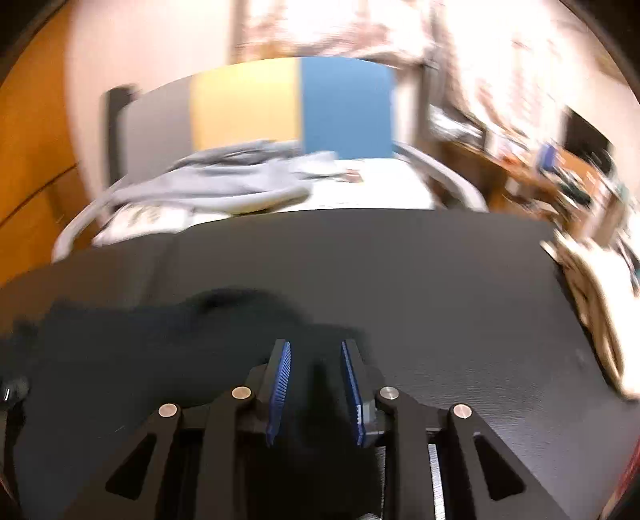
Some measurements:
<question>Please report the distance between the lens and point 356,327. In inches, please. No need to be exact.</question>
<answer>8 in.</answer>
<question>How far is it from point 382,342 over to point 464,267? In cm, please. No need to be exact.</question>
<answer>16 cm.</answer>
